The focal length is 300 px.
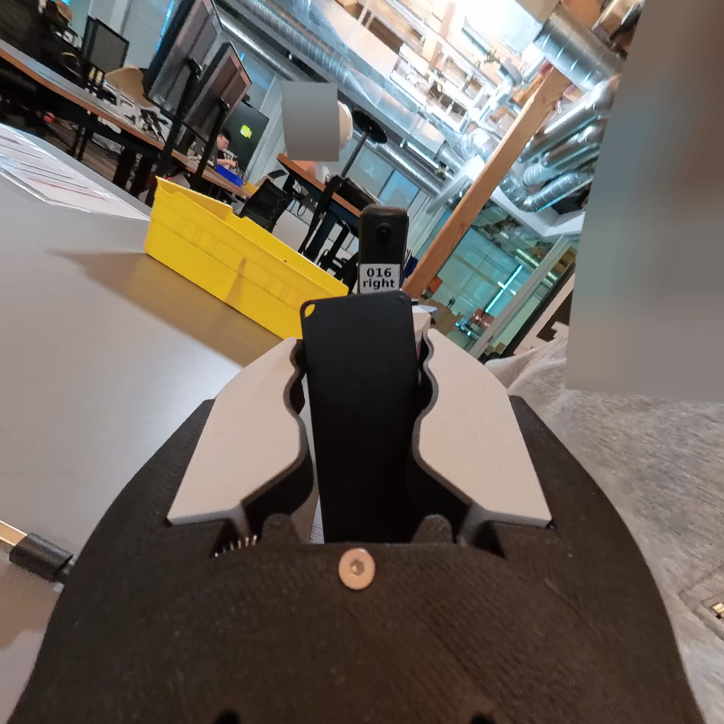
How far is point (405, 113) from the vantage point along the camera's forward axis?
4.531m

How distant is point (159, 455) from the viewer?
0.244 feet

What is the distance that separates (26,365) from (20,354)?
11mm

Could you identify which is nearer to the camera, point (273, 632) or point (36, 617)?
point (273, 632)

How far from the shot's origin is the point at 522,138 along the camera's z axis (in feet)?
8.289

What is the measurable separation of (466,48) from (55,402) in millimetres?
4498

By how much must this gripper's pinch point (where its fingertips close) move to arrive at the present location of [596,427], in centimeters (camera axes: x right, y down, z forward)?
(18.6, 6.0, 9.4)

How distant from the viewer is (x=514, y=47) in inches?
82.82

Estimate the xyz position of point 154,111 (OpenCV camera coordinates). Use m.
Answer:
(-1.556, -1.876, 2.277)

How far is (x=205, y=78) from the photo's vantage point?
41.53 inches

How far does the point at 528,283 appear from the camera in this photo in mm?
3834

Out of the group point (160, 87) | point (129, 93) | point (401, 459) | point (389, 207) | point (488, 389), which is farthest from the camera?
point (129, 93)

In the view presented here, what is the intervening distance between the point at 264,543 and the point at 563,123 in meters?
3.300

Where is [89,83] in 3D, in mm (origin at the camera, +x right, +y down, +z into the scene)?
(-2294, -2345, 2555)

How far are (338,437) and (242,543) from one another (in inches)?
2.19

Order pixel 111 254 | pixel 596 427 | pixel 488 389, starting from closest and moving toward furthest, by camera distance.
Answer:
1. pixel 488 389
2. pixel 596 427
3. pixel 111 254

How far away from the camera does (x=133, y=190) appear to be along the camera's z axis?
274.6 cm

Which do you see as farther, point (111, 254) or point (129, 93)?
point (129, 93)

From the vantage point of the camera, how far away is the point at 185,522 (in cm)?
6.1

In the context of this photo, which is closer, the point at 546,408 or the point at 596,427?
the point at 596,427

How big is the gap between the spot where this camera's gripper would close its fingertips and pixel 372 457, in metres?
0.053

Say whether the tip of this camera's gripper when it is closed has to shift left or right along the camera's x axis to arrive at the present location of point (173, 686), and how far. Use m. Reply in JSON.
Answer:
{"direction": "left", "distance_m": 0.023}

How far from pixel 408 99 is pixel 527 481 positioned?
528.9 cm

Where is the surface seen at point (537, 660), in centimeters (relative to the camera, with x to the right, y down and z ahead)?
(2.4, 4.0, 4.1)

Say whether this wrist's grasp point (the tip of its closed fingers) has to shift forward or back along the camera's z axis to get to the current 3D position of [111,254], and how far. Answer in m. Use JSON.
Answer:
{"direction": "forward", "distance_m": 0.236}

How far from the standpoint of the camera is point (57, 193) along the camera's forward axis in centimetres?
43.8

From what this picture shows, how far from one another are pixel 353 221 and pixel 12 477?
1.808m
